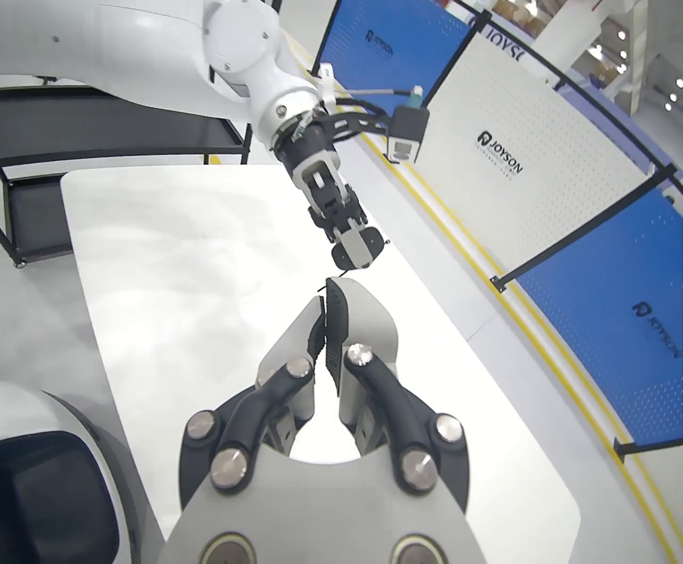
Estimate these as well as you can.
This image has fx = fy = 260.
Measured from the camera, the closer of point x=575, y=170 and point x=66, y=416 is point x=66, y=416.
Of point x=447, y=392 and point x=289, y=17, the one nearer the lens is point x=447, y=392.
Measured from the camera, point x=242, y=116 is 28.8 centimeters away.
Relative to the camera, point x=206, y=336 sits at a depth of 35.2 centimeters.
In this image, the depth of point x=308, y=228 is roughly 53.9 centimeters.
